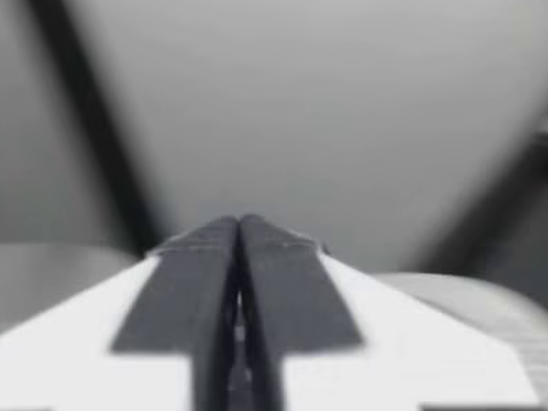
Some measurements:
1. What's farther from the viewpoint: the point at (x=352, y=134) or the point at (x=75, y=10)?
the point at (x=352, y=134)
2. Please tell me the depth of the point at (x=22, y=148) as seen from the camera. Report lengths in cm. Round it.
36 cm
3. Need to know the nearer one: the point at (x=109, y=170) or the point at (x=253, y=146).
the point at (x=109, y=170)
